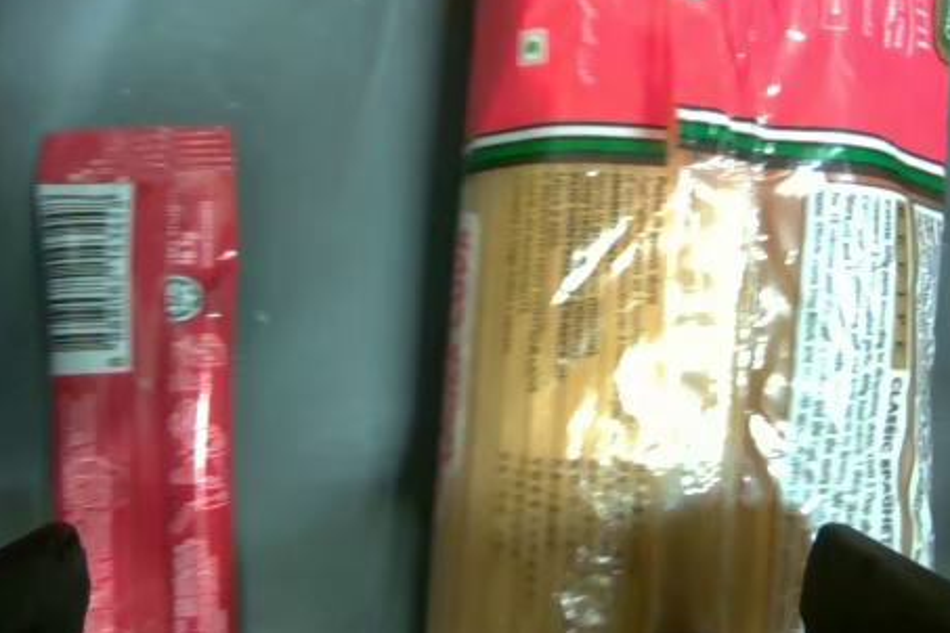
### From the camera's view, which way would the barcode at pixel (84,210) have to be slid to move it away from the gripper, left or right?
left

### Which way must the camera pan, right or left, for the red packet at pixel (135,191) to leave the frame without ever passing the middle?
right

### Which direction, right or left, do you sweep the barcode to get it farther from the gripper, as the camera sees it?
left

### To slide the red packet at pixel (135,191) toward the centre of the photo, which side of it should I push, right or left?
left

